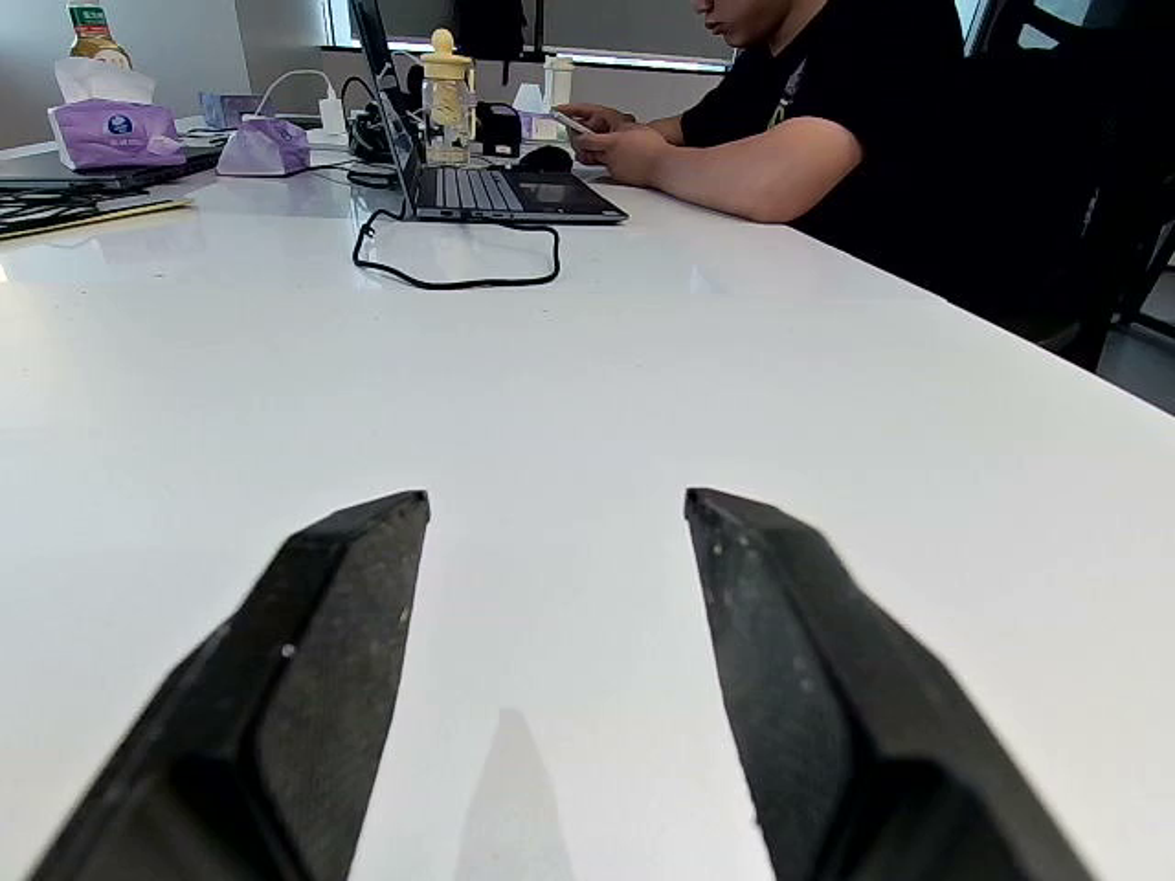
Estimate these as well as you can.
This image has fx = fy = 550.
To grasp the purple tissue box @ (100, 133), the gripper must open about 3 inches.
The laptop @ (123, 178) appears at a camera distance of 25 inches.
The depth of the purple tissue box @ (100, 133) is 24 inches.
